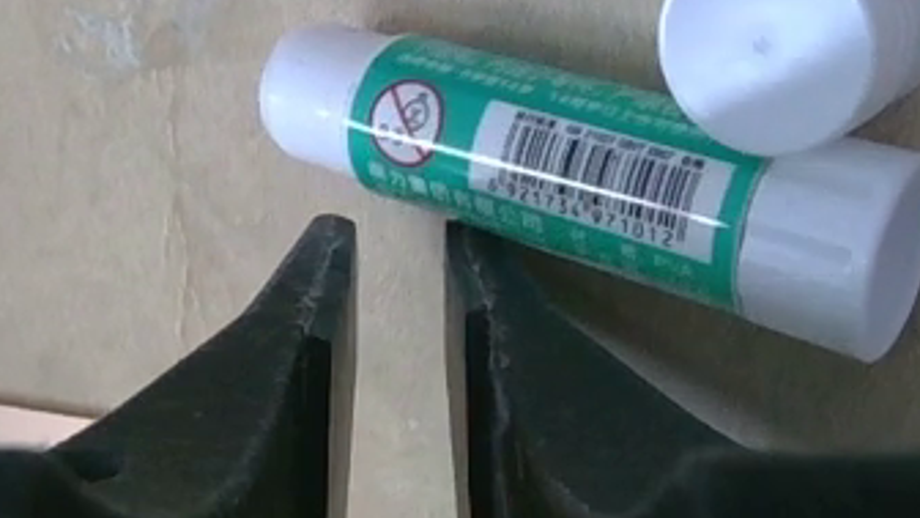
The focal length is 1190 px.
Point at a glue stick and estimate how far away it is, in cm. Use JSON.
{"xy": [548, 154], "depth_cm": 11.9}
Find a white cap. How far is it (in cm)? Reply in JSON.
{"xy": [806, 12], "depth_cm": 9.7}
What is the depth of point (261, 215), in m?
0.18
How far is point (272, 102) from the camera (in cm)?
14.4
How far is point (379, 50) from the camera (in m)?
0.14
